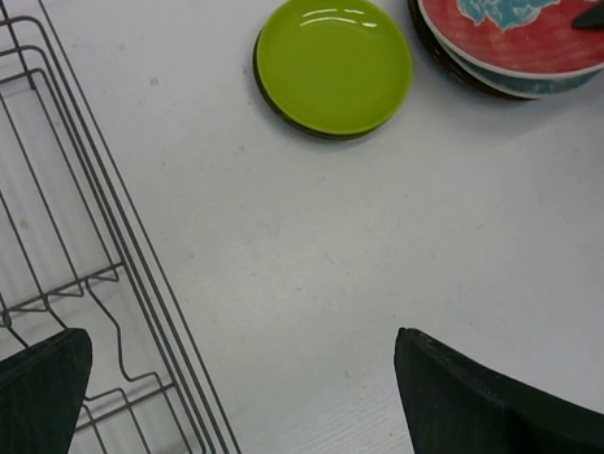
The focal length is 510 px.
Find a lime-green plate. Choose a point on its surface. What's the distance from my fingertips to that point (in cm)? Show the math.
Where the fingertips would meet: pixel (240, 338), depth ≈ 14.9 cm
Lime-green plate: pixel (333, 68), depth ≈ 49.5 cm
Ahead = object depth - fingertip depth = 49.5 - 14.9 = 34.6 cm
Right of the fingertips ≈ 7.7 cm
Down from the fingertips ≈ -22.6 cm
Straight-line distance = sqrt(ahead^2 + right^2 + down^2) = sqrt(34.6^2 + 7.7^2 + (-22.6)^2) = 42.0 cm
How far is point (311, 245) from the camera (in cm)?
47.1
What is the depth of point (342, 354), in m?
0.46
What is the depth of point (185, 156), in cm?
46.9
